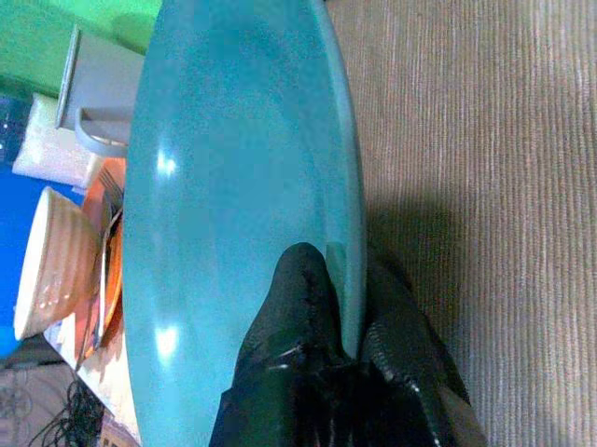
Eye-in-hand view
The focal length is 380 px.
As far as I can tell, the spot at 550,18 is 127 mm from the camera.
Going straight from the spot at 169,319 to the spot at 152,341 covers 15 mm.
The spot at 248,341 is at a depth of 68 mm.
In this image, the depth of the spot at 169,319 is roughly 205 mm.
The camera is separated from the spot at 488,155 by 135 mm.
The 3D distance between the spot at 166,338 and the spot at 248,341 comes to 154 mm.
The spot at 375,84 is at a depth of 178 mm.
In this image, the depth of the spot at 166,338 is roughly 202 mm.
